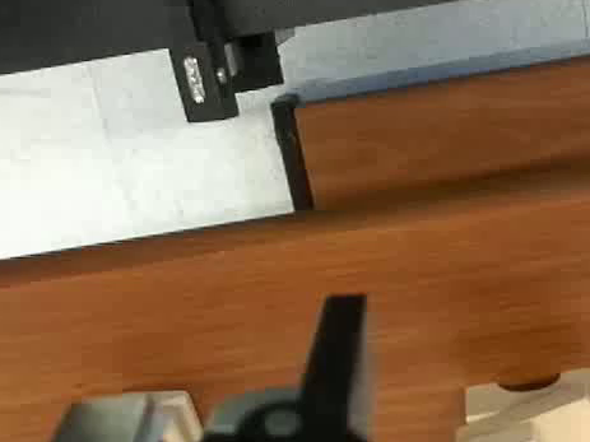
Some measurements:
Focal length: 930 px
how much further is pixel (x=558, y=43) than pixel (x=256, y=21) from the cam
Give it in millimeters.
Roughly 669 millimeters
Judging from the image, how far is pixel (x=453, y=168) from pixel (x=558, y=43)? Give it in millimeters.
Roughly 203 millimeters
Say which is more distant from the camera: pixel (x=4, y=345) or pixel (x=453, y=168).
Pixel (x=453, y=168)
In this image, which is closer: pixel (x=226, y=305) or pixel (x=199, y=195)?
Pixel (x=226, y=305)
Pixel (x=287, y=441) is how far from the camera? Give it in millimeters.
Roughly 113 millimeters
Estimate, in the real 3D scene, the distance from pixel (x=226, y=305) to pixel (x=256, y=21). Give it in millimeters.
Roughly 131 millimeters
